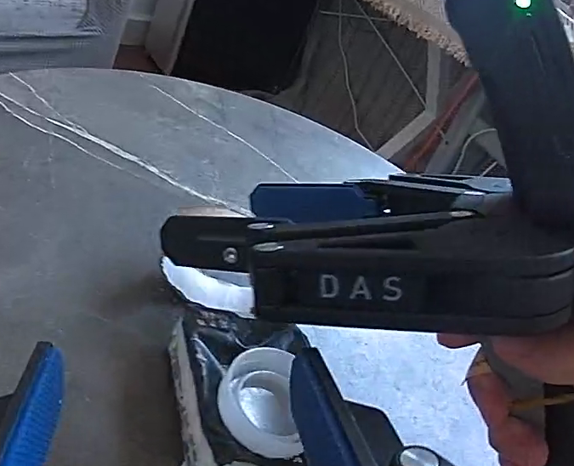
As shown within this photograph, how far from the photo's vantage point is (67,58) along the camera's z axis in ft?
3.176

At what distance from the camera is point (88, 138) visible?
29.1cm

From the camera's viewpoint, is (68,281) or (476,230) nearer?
(476,230)

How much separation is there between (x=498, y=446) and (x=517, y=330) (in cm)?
7.1

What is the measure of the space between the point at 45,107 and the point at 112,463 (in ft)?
0.756

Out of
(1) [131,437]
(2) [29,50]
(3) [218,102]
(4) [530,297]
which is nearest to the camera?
(4) [530,297]

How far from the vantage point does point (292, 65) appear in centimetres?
177.2

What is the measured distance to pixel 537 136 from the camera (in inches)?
4.54

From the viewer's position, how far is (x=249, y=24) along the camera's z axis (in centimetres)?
155.6

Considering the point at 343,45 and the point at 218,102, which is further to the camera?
the point at 343,45

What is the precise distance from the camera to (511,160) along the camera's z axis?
0.121 metres

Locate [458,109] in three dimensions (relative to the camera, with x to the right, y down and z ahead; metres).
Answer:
(0.421, -0.288, 1.185)

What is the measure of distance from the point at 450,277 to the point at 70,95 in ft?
0.951

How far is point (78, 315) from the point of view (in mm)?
198

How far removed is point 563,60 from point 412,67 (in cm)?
146.6

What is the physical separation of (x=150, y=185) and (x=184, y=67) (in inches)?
54.81

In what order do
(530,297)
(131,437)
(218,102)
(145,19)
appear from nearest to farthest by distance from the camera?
1. (530,297)
2. (131,437)
3. (218,102)
4. (145,19)

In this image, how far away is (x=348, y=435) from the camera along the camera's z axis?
9.0cm

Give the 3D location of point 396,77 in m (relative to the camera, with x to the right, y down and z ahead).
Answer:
(0.345, -0.461, 1.516)

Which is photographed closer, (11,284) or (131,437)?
(131,437)

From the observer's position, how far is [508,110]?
11.7 centimetres

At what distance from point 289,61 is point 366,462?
5.857ft

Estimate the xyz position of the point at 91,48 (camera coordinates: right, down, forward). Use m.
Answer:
(-0.397, -0.391, 0.989)
